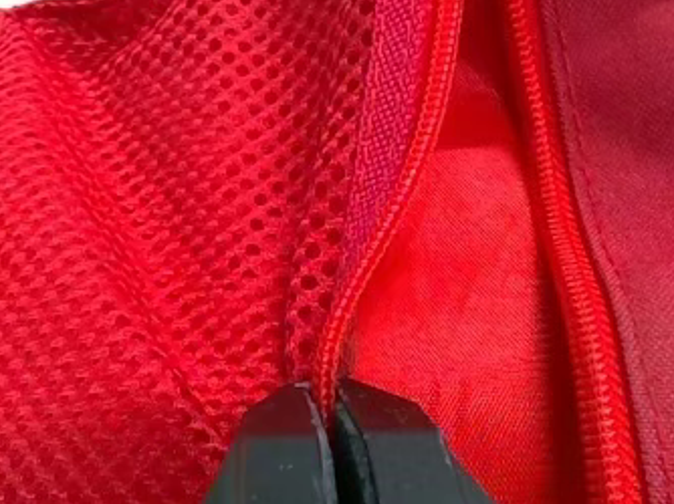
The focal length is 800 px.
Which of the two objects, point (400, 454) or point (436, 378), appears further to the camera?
point (436, 378)

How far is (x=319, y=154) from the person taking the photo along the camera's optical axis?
116 mm

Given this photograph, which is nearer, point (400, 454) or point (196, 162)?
point (400, 454)

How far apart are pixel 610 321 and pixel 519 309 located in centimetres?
1.2

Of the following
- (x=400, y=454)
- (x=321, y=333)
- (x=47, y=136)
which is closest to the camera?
(x=400, y=454)

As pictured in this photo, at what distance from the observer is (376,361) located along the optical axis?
105 millimetres

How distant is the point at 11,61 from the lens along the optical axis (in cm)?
14.9

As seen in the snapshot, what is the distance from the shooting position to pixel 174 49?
0.454 feet

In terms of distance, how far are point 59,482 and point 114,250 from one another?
38 mm

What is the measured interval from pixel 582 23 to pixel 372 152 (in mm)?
40

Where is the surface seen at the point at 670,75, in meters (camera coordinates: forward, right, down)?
(0.123, 0.049, -0.025)

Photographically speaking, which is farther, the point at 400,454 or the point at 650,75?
the point at 650,75

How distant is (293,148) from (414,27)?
24 millimetres

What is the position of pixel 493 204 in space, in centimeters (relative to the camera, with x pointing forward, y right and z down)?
(11.6, 2.2, -0.6)

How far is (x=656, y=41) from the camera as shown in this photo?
0.125 m

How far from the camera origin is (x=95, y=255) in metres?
0.119

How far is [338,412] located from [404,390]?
20 millimetres

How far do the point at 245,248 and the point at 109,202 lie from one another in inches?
1.22

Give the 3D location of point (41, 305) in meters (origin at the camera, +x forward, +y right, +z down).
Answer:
(0.116, -0.045, 0.008)

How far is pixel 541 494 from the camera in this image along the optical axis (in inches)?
3.67

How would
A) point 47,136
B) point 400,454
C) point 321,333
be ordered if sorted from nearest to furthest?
point 400,454, point 321,333, point 47,136

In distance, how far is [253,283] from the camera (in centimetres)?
11.1

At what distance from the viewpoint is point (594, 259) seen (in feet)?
0.354
